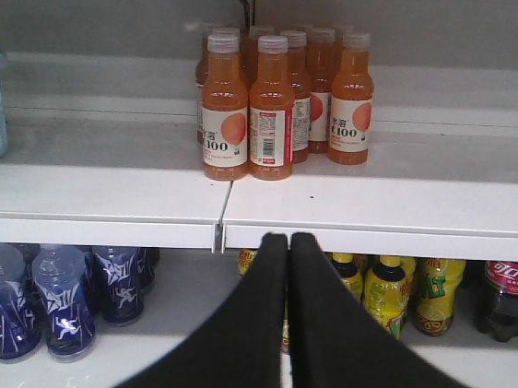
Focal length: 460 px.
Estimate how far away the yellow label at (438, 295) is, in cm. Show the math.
Actual size ≈ 5.8 cm
Opposite edges: (418, 293), (453, 298)
Size in pixels = √((453 − 418)² + (298 − 293)²) = 35 px
Distance from the camera = focal length × actual size ÷ size in pixels = 460 × 5.8 ÷ 35 = 76.2 cm
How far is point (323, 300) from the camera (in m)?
0.083
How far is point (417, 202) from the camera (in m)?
0.612
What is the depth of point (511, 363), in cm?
74.1
